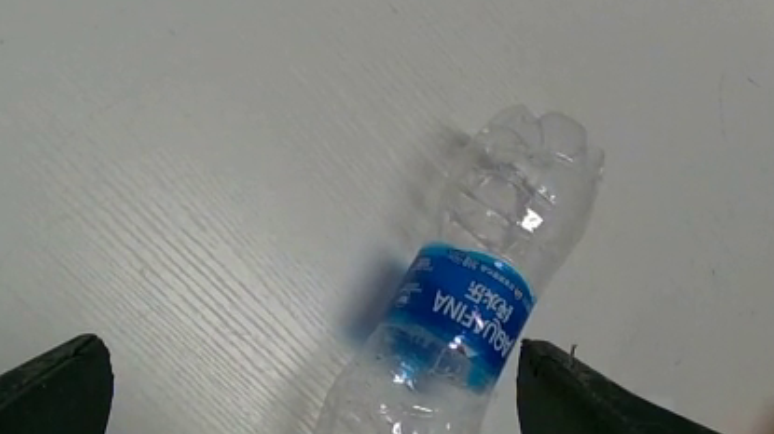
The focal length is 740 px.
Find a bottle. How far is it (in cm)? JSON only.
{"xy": [401, 414], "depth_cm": 29.4}
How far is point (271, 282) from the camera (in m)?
0.330
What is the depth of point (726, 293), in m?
0.425
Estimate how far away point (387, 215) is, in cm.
35.4
